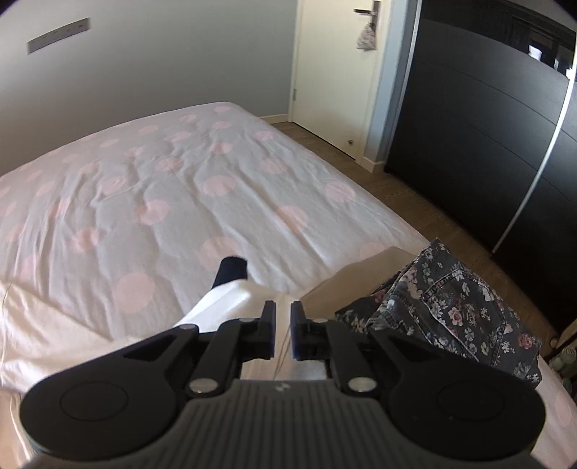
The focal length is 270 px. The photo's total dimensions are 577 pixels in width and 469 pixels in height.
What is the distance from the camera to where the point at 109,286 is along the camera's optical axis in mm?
357

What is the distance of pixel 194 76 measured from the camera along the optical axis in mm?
1507

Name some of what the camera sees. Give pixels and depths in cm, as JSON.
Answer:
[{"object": "floral garment", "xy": [451, 307], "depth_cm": 26.9}]

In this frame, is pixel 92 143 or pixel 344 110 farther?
pixel 344 110

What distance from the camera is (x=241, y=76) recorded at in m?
1.711

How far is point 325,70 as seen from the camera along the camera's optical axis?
1683mm

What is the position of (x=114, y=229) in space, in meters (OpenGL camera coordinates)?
(-0.322, 0.025, -0.442)

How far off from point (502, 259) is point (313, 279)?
139.1 cm

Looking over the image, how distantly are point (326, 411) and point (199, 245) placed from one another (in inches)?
16.41

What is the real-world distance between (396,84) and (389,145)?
45.1 centimetres

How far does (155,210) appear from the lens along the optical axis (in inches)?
19.25

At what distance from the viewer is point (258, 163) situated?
25.39 inches

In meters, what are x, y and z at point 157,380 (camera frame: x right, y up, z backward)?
(-0.030, -0.033, -0.054)

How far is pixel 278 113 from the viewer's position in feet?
7.032

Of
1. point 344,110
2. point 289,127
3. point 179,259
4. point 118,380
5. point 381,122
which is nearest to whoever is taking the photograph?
point 118,380

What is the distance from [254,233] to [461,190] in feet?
4.564

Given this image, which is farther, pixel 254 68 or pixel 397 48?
pixel 254 68

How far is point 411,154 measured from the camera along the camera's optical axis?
5.017 feet
